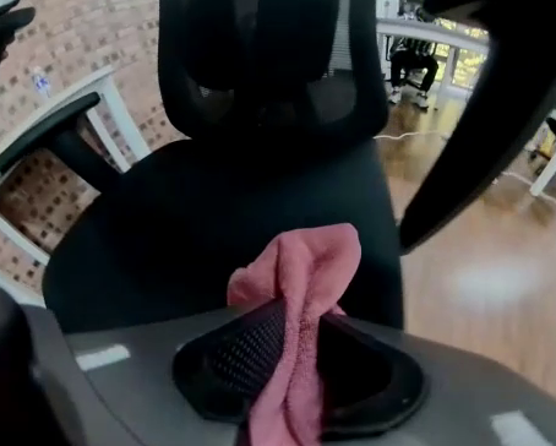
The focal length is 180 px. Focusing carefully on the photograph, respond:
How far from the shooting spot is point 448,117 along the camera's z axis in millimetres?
1163

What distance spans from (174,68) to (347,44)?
1.118ft

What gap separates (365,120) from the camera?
254 millimetres

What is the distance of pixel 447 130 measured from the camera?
40.60 inches

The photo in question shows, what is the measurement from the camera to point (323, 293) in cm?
10.2

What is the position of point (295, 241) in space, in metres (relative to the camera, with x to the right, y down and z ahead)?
(0.011, 0.012, 0.114)

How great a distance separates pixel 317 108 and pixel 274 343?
0.319 meters

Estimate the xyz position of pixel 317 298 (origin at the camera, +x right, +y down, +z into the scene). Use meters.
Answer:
(0.022, 0.044, 0.102)

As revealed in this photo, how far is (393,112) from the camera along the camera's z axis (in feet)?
4.240

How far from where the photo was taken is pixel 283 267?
11.0cm

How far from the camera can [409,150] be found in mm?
956

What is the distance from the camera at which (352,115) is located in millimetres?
253

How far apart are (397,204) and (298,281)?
847mm

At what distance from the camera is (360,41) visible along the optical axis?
161 millimetres

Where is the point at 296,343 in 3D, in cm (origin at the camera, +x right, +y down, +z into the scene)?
(0.9, 7.1, 9.8)

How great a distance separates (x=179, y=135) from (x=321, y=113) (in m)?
1.381

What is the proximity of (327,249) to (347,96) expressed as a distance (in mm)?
256
